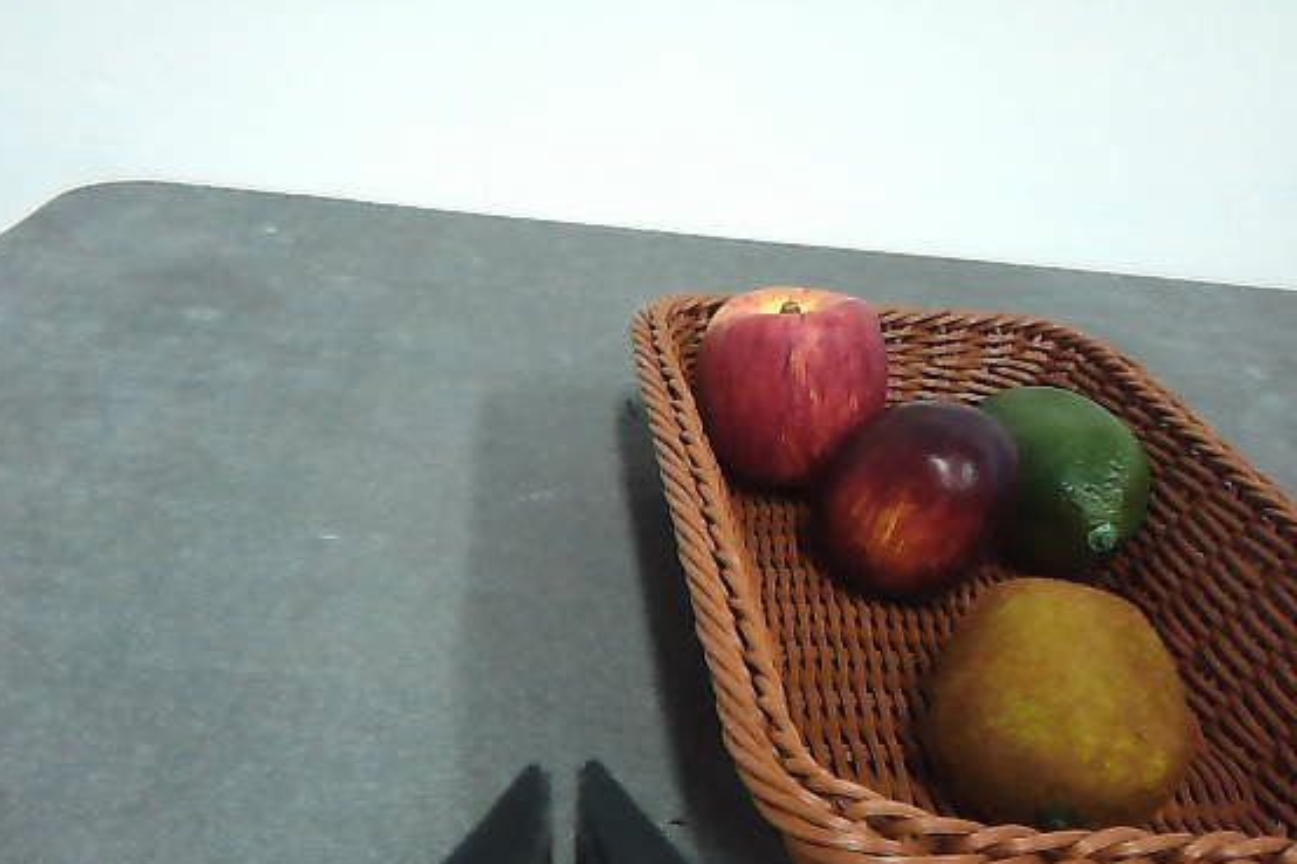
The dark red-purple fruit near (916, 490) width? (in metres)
0.056 m.
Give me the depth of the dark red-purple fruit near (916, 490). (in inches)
12.7 in.
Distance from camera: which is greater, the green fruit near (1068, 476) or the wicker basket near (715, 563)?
The green fruit.
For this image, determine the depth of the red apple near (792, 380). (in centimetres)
36.5 cm.
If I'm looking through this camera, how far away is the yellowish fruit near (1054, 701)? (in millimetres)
250 mm.
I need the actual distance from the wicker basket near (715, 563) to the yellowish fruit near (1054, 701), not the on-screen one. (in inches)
3.4 in.
